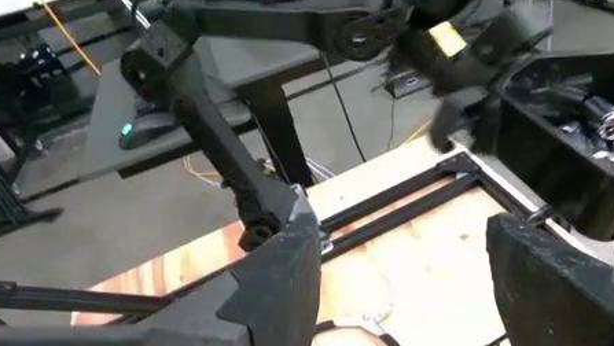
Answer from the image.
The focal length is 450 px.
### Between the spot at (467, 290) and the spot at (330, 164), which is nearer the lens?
The spot at (467, 290)

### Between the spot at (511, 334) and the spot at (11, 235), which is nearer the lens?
The spot at (511, 334)

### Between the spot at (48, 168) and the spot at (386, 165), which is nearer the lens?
The spot at (386, 165)

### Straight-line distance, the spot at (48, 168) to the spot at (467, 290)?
About 292.1 cm

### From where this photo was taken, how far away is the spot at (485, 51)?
About 36.1 cm

